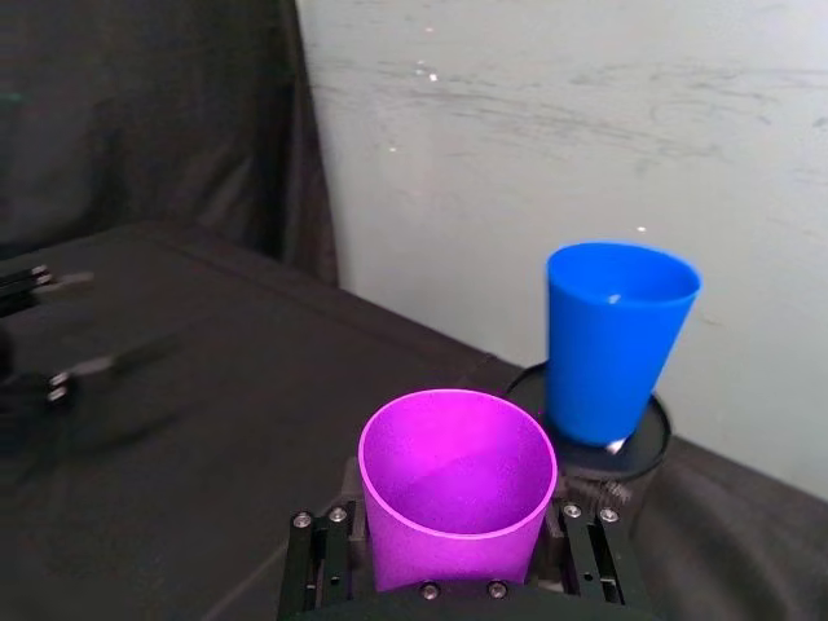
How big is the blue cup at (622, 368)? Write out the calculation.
Real span ≈ 9.3 cm
Opposite edges: (622, 439), (624, 244)
Apparent span = √((624 - 622)² + (439 - 244)²) = 195 px
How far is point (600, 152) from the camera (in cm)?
59.2
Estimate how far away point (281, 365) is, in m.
0.456
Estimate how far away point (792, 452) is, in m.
0.586
